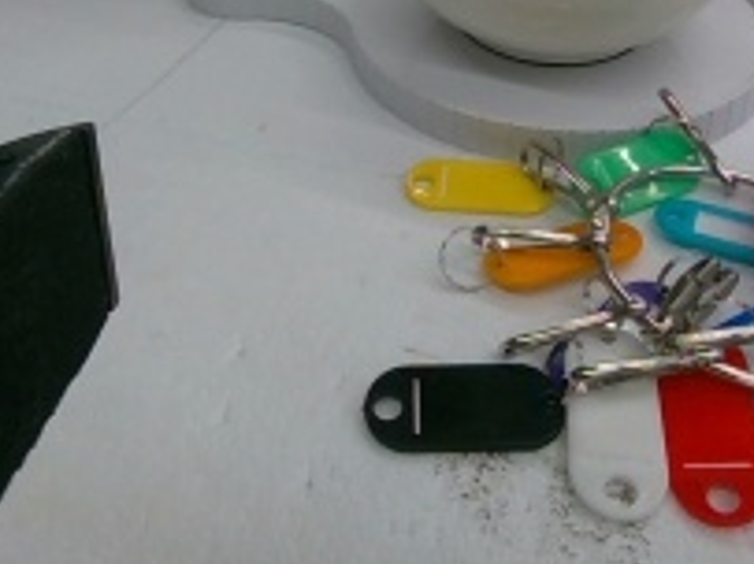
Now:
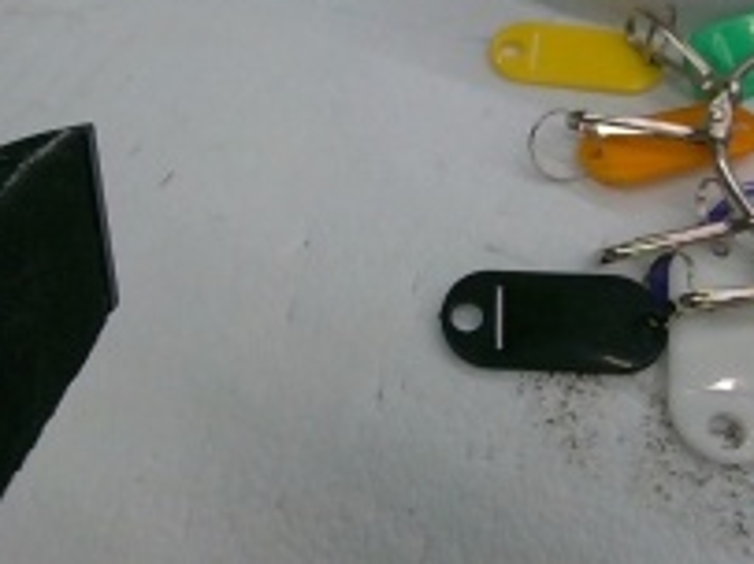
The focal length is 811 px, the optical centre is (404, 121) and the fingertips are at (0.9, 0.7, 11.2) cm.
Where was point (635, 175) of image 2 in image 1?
[532, 281]
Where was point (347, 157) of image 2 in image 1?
[277, 278]
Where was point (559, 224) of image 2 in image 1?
[468, 326]
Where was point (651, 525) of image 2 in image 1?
out of view
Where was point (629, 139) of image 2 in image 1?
[526, 249]
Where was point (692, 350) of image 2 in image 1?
[587, 423]
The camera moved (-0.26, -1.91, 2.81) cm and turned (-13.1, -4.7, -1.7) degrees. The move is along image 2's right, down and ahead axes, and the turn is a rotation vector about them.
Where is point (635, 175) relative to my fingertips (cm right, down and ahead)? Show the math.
Match in image 1: (532, 281)
Lens distortion: small
With the camera's turn undone = (532, 281) rotated by (13.1, 4.7, 1.7) degrees = (596, 99)
Shift in y = 99 - 175 = -76 px
Pixels from centre = 99 - 121 = -22 px
Depth = (focal length * move down - pixels from centre * move ahead) / shift = (811 * (-1.91) - (-22) * 2.81) / (-76) = (-1549.01 - (-61.82)) / (-76) = -1487.19 / (-76) = 19.6 cm
Right of the camera = (x - centre x) * depth / focal length = (635 - 404) * 19.6 / 811 = 5.6 cm
Down from the camera = (y - centre y) * depth / focal length = (175 - 121) * 19.6 / 811 = 1.3 cm
From the fingertips = (right, down, depth) - fingertips = (5.6, 1.3, 19.6) - (0.9, 0.7, 11.2) = (4.7, 0.6, 8.4) cm
Would closing now pinch that exact spot? no
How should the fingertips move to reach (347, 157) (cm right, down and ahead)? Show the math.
Match in image 1: (277, 278)
Lens distortion: small
With the camera's turn undone = (277, 278) rotated by (13.1, 4.7, 1.7) degrees = (345, 87)
Shift in y = 87 - 157 = -70 px
Pixels from centre = 87 - 121 = -34 px
Depth = (focal length * move down - pixels from centre * move ahead) / shift = (811 * (-1.91) - (-34) * 2.81) / (-70) = (-1549.01 - (-95.54)) / (-70) = -1453.47 / (-70) = 20.8 cm
Right of the camera = (x - centre x) * depth / focal length = (347 - 404) * 20.8 / 811 = -1.5 cm
Down from the camera = (y - centre y) * depth / focal length = (157 - 121) * 20.8 / 811 = 0.9 cm
From the fingertips = (right, down, depth) - fingertips = (-1.5, 0.9, 20.8) - (0.9, 0.7, 11.2) = (-2.4, 0.2, 9.6) cm
Would closing now pinch that exact spot? no
